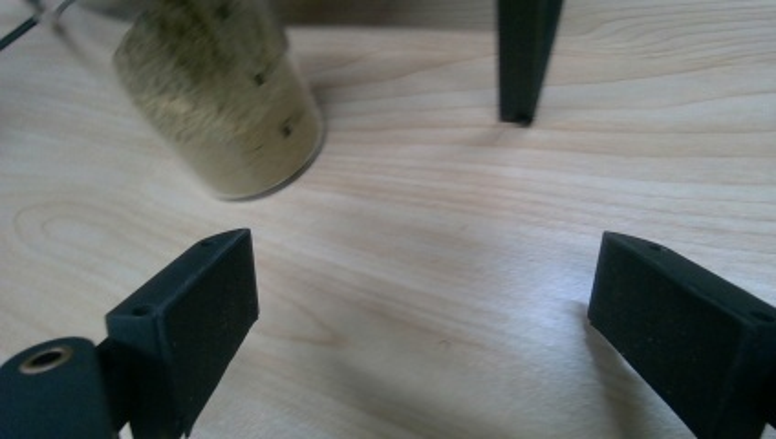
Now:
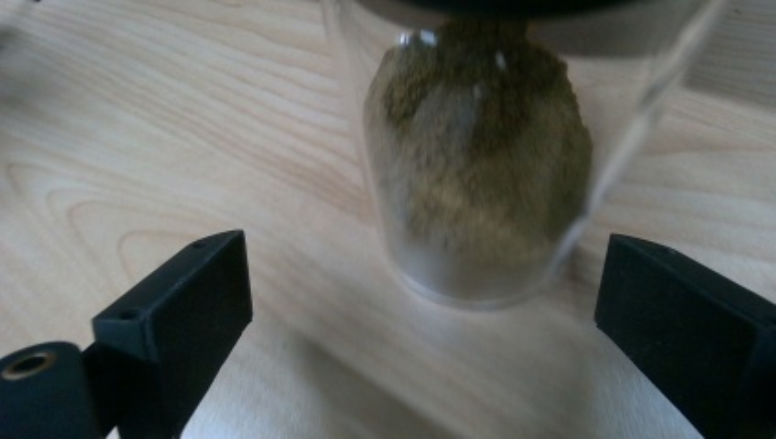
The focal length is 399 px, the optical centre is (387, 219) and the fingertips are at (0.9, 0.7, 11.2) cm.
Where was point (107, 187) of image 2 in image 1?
[11, 184]
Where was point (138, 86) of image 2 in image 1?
[41, 114]
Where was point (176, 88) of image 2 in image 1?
[72, 108]
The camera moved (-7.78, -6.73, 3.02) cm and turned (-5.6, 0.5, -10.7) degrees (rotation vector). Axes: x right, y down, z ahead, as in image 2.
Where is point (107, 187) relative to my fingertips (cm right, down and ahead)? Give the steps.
Same point in image 1: (11, 184)
Lens distortion: small
Without the rotation = (11, 184) rotated by (5.6, -0.5, 10.7) degrees = (13, 72)
Shift in y = 72 − 187 = -115 px
Pixels from centre = 72 − 219 = -147 px
Depth = (focal length × move down − pixels from centre × move ahead) / shift = (399 × (-6.73) − (-147) × 3.02) / (-115) = (-2685.27 − (-443.94)) / (-115) = -2241.33 / (-115) = 19.5 cm
Right of the camera = (x − centre x) × depth / focal length = (107 − 387) × 19.5 / 399 = -13.7 cm
Down from the camera = (y − centre y) × depth / focal length = (187 − 219) × 19.5 / 399 = -1.6 cm
Offset = (right, down, depth) − fingertips = (-13.7, -1.6, 19.5) − (0.9, 0.7, 11.2) = (-14.6, -2.3, 8.3) cm
Between the fingers? no
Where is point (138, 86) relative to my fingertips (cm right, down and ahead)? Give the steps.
Same point in image 1: (41, 114)
Lens distortion: small
Without the rotation = (41, 114) rotated by (5.6, -0.5, 10.7) degrees = (51, 3)
Shift in x = 51 − 138 = -87 px
Pixels from centre = 51 − 387 = -336 px
Depth = (focal length × move right − pixels from centre × move ahead) / shift = (399 × (-7.78) − (-336) × 3.02) / (-87) = (-3104.22 − (-1014.72)) / (-87) = -2089.5 / (-87) = 24.0 cm
Right of the camera = (x − centre x) × depth / focal length = (138 − 387) × 24.0 / 399 = -15.0 cm
Down from the camera = (y − centre y) × depth / focal length = (86 − 219) × 24.0 / 399 = -8.0 cm
Offset = (right, down, depth) − fingertips = (-15.0, -8.0, 24.0) − (0.9, 0.7, 11.2) = (-15.9, -8.7, 12.8) cm
Between the fingers? no
